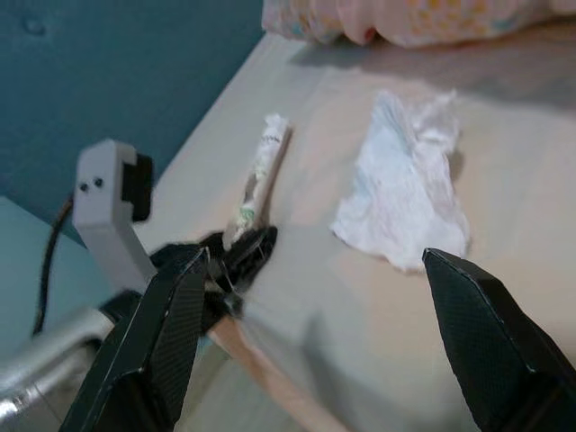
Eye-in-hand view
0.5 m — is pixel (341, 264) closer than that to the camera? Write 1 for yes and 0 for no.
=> 1
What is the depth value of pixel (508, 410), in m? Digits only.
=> 0.073
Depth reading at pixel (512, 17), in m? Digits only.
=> 0.221
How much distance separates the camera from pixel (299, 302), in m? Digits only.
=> 0.246
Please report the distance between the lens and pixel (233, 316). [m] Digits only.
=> 0.283
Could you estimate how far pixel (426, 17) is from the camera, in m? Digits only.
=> 0.259
